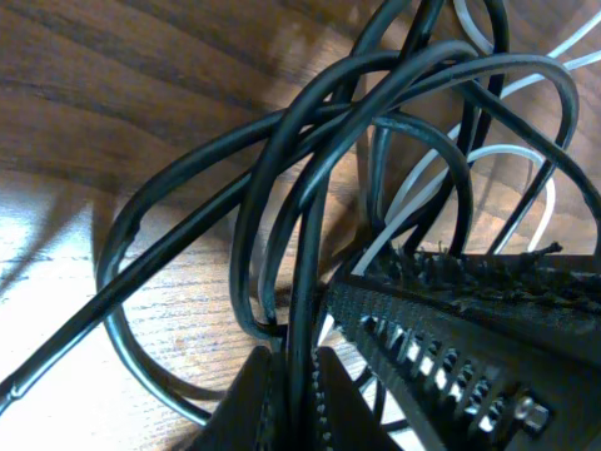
**Question:** please estimate depth for the spot at pixel (x=147, y=179)
**Answer:** That's 3.6 inches.

**Question:** Compute the depth of the spot at pixel (x=337, y=55) in camera coordinates.
**Answer:** I'd estimate 4.2 inches.

**Question:** Estimate the distance between the camera and the spot at pixel (x=25, y=421).
**Answer:** Roughly 4.1 inches.

**Question:** Does the spot at pixel (x=113, y=184) lie beyond 7.1 inches of the camera? Answer yes or no.
**Answer:** No

**Question:** Is the spot at pixel (x=296, y=93) further back in the scene than the spot at pixel (x=219, y=416)? Answer yes or no.
**Answer:** Yes

**Question:** distance camera the spot at pixel (x=40, y=103)
**Answer:** Looks like 2.9 inches.

**Question:** dist the spot at pixel (x=25, y=421) to the spot at pixel (x=147, y=179)?
**Answer:** It's about 2.9 inches.

